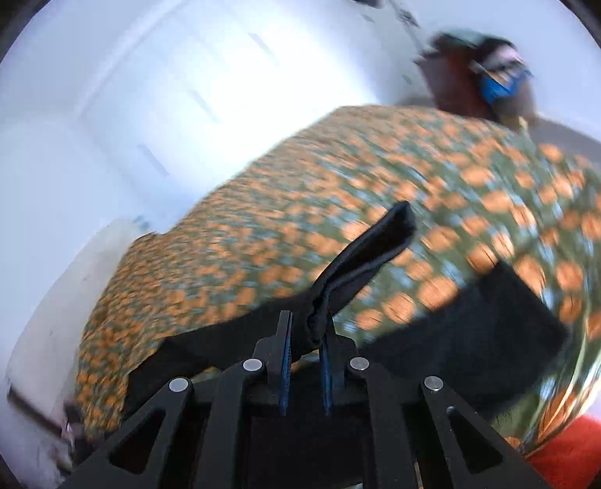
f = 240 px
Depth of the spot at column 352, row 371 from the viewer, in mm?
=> The range from the camera to the spot at column 352, row 371 is 70 mm.
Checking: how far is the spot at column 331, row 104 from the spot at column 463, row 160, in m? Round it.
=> The vector from the spot at column 331, row 104 to the spot at column 463, row 160 has a length of 2.28 m.
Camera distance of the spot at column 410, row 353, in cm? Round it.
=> The spot at column 410, row 353 is at a depth of 22 cm.
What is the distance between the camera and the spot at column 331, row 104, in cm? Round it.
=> The distance from the camera to the spot at column 331, row 104 is 224 cm.
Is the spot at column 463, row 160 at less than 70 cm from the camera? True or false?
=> True
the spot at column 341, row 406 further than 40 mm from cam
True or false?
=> True
